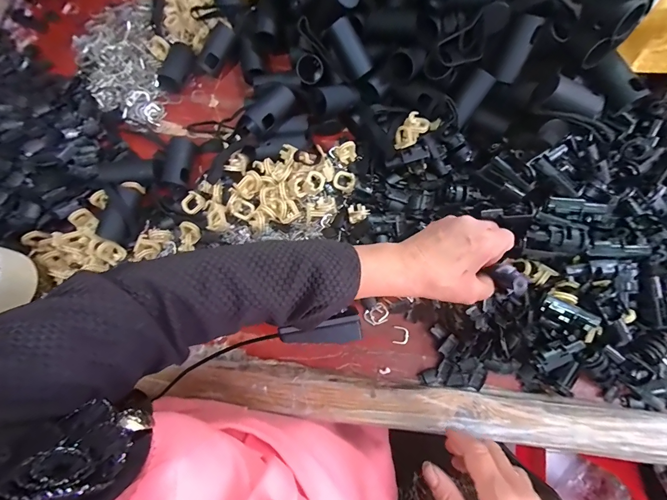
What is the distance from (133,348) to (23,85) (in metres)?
0.47

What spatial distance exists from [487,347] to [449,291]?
120mm

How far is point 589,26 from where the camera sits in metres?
0.32

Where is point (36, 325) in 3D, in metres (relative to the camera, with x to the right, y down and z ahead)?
(-0.153, 0.039, 0.163)

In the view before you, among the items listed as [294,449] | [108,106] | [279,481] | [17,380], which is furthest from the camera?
[108,106]

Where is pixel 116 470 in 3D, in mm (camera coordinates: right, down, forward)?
(-91, 93, 133)

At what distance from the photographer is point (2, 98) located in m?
0.39

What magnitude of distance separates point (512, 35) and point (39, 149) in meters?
0.54

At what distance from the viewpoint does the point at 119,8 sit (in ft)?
1.47

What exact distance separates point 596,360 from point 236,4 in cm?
59.0

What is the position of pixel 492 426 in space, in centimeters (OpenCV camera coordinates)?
(16.1, 17.8, 32.0)

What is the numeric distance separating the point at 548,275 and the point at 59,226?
0.54 meters

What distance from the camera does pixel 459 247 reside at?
0.26m

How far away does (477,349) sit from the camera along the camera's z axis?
336 millimetres

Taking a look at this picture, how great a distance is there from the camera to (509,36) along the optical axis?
13.02 inches

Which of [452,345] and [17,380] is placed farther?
[452,345]

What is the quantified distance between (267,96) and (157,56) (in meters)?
0.18

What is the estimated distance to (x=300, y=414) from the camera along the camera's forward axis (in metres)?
0.32

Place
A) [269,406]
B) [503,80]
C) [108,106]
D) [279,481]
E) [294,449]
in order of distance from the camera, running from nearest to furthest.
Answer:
[279,481] → [294,449] → [269,406] → [503,80] → [108,106]

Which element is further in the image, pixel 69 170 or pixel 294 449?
pixel 69 170

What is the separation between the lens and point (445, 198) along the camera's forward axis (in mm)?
351

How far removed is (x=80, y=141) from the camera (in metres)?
0.38
